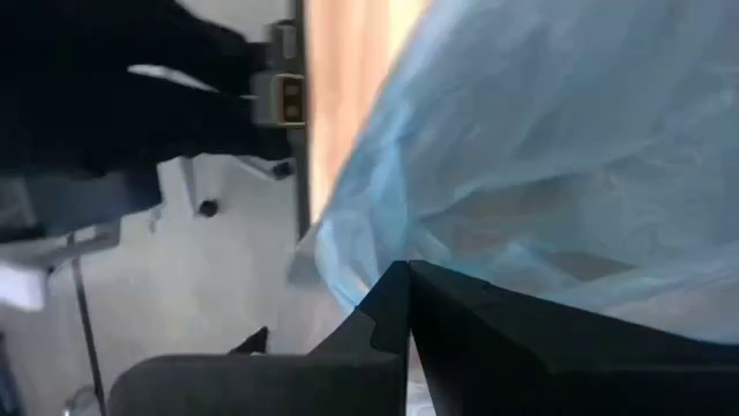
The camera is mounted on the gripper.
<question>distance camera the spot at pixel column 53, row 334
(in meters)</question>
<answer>2.048 m</answer>
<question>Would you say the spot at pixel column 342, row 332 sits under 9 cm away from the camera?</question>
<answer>yep</answer>
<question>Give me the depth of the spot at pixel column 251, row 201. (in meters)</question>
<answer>1.342 m</answer>
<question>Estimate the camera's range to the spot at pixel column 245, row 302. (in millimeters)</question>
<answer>1468 mm</answer>
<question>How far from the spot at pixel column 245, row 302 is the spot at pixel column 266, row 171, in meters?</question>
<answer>0.564 m</answer>
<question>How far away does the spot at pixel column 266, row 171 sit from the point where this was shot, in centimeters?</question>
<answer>122.9 cm</answer>
